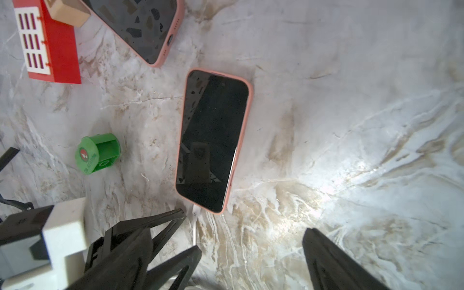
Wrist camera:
how far from the pink-cased phone @ (234, 161) are the gripper tips right now 89 millimetres
